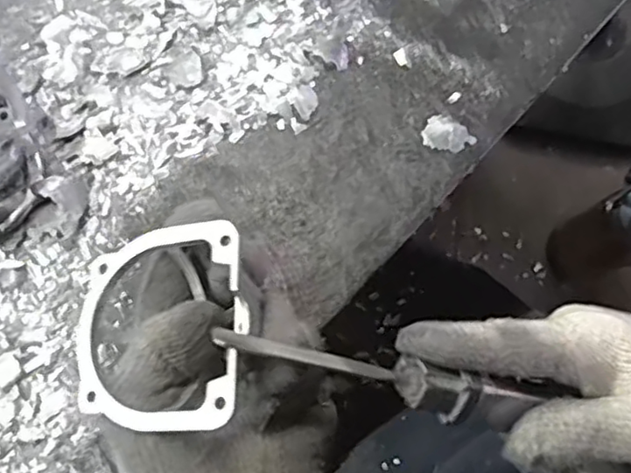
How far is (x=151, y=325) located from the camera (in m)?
0.29

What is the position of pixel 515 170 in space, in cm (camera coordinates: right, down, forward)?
(38.2, -12.7, 122.8)

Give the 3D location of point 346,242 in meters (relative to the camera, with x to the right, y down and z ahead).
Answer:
(0.019, 0.004, 0.397)

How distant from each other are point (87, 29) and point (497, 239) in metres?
0.94

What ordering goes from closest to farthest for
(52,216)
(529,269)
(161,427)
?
(161,427) → (52,216) → (529,269)

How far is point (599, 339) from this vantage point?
0.993 feet

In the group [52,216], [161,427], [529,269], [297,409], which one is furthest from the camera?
[529,269]

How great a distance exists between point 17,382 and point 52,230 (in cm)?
9.4

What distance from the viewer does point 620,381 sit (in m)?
0.30

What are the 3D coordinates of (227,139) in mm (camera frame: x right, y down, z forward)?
(-56, -62, 412)

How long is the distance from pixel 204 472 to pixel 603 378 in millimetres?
189

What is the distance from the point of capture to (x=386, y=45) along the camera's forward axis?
42.1cm

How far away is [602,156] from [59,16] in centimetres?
110.7

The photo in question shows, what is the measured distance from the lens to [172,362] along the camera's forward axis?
0.920 feet

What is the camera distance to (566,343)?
0.983 feet

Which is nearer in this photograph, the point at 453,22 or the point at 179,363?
the point at 179,363

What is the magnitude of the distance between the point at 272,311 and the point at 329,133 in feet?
0.52

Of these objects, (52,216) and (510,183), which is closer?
(52,216)

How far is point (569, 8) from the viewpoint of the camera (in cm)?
42.7

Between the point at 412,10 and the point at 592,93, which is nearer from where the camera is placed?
the point at 412,10

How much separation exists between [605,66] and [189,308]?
3.935 ft

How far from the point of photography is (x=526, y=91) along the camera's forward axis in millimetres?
416

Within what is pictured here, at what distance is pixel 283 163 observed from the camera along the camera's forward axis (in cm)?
40.8
